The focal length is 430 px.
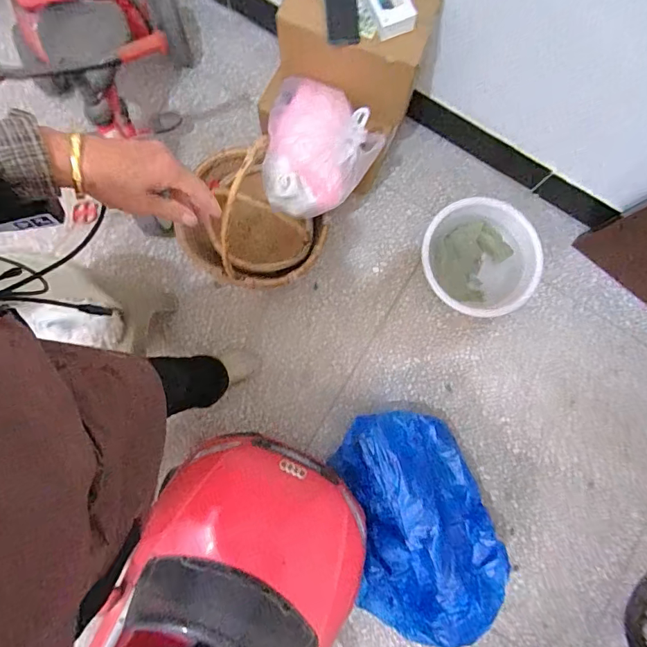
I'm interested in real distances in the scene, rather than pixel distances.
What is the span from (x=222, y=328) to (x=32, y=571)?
1.065 meters

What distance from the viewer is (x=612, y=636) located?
1.177 meters

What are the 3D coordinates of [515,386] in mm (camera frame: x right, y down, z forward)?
(580, 190, 1288)

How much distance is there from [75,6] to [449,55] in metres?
0.984

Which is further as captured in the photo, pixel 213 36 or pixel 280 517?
pixel 213 36

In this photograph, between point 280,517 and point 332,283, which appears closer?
point 280,517

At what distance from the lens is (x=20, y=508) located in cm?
24.0

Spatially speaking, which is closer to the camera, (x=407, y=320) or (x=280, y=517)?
(x=280, y=517)

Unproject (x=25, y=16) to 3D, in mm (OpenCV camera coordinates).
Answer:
(-767, -792, 1096)

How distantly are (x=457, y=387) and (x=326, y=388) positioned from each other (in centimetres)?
39.6

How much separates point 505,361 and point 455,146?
2.336ft

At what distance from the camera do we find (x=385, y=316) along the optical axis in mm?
1314

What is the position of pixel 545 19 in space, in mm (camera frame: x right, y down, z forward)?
(549, -751, 1051)

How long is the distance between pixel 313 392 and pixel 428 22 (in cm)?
95.7

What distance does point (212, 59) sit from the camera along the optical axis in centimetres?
138.1

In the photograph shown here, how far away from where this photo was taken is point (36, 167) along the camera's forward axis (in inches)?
13.30

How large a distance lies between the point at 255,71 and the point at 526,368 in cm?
128.0

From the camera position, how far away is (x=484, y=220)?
1.266 m

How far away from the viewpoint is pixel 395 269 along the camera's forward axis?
1332 millimetres

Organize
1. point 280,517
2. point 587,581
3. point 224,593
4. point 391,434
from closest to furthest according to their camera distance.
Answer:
1. point 224,593
2. point 280,517
3. point 391,434
4. point 587,581

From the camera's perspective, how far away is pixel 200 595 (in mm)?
892

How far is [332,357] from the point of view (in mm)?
1289

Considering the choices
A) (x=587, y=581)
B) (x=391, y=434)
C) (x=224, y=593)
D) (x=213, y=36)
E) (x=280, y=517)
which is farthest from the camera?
(x=213, y=36)
